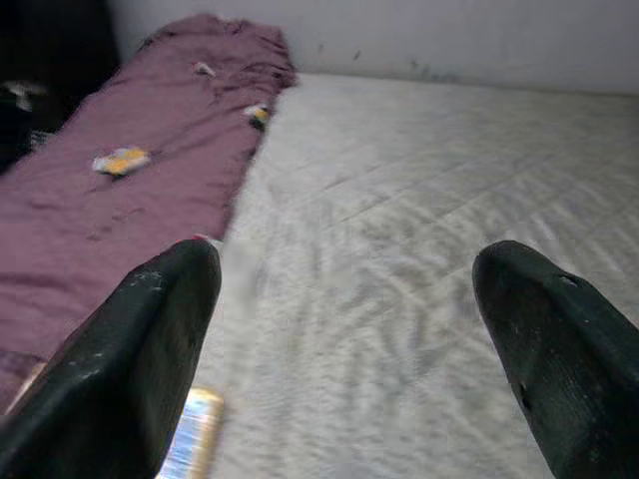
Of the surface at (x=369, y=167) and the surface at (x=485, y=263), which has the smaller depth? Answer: The surface at (x=485, y=263).
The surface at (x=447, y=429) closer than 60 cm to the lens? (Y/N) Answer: Y.
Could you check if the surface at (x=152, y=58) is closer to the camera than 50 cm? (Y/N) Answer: N.
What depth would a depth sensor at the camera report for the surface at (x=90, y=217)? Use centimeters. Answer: 61.9 cm.
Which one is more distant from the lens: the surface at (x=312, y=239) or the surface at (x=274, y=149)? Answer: The surface at (x=274, y=149).
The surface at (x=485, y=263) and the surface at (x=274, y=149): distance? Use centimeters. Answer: 79.8 cm.
